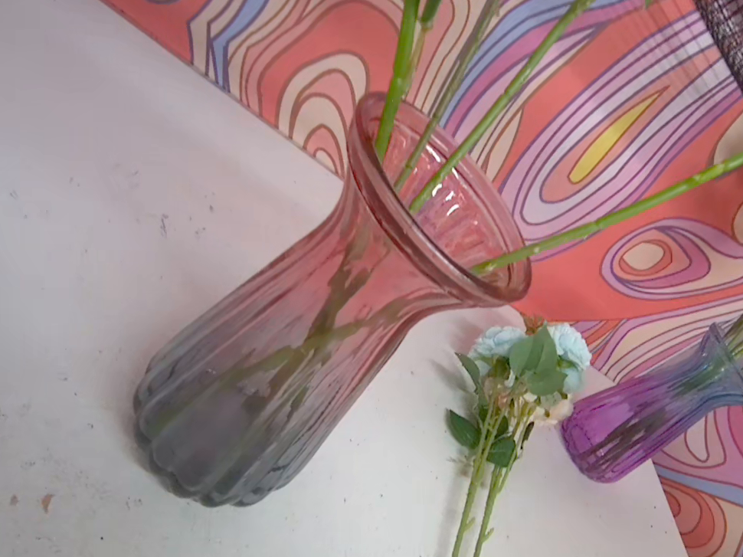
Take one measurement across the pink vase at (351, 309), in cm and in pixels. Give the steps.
Actual span: about 21.9 cm
Opposite edges: (197, 501), (470, 163)
Span in pixels = sqrt((470 - 197)^2 + (501 - 163)^2) = 434 px
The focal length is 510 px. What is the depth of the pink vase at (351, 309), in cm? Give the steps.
Distance from the camera = focal length * actual span / span in pixels = 510 * 21.9 / 434 = 25.7 cm
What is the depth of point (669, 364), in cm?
62.6
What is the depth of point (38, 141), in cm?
33.9
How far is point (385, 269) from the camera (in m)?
0.19
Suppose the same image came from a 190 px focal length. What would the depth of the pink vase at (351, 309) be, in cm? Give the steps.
Distance from the camera = focal length * actual span / span in pixels = 190 * 21.9 / 434 = 9.6 cm
